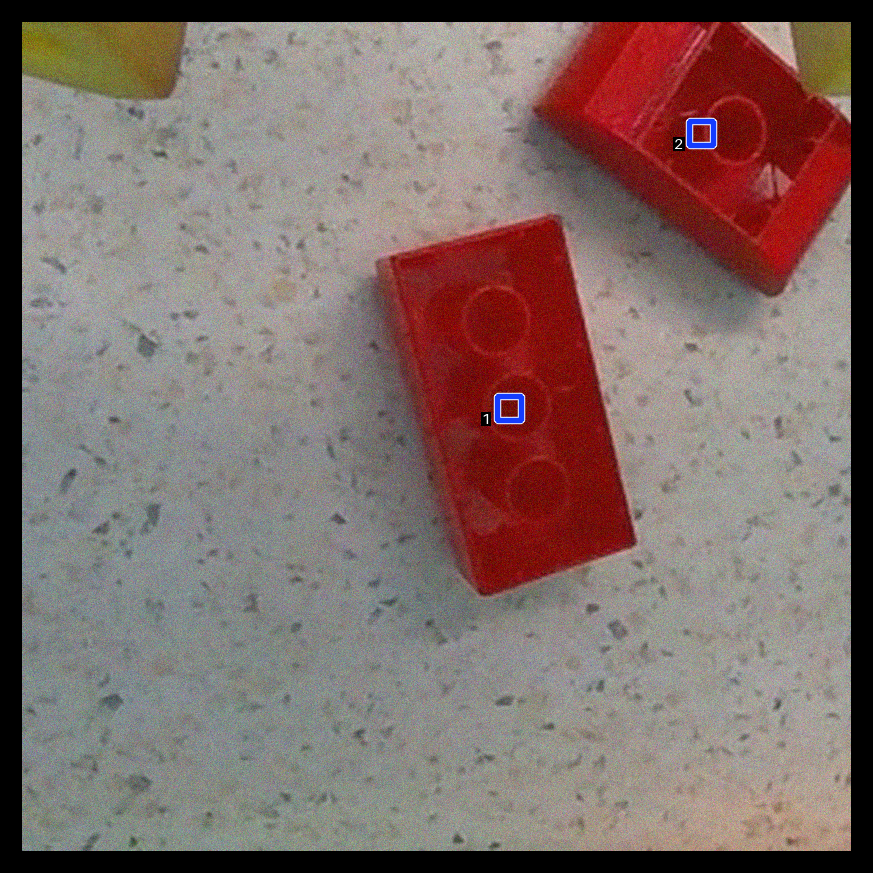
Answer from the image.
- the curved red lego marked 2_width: 3.6 cm
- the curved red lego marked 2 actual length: 5.9 cm
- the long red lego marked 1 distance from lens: 19.7 cm
